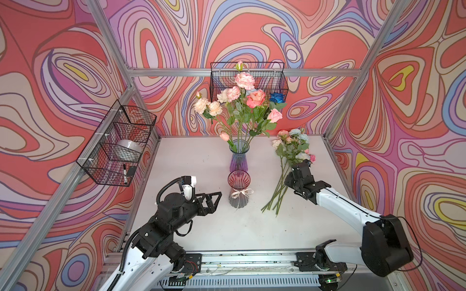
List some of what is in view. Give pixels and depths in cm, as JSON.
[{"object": "pink peony spray stem", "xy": [243, 81], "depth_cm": 66.0}, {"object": "blue rose stem", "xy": [277, 101], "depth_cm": 79.4}, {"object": "large pink rose stem", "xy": [254, 101], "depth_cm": 73.5}]
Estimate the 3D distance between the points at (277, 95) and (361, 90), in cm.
53.2
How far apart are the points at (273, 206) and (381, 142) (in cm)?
58.1
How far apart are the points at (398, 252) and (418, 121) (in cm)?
50.4
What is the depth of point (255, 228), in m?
0.851
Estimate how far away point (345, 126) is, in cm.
109.2
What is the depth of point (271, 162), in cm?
112.0
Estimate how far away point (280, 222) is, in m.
0.902
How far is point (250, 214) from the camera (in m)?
0.888
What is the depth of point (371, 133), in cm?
87.4
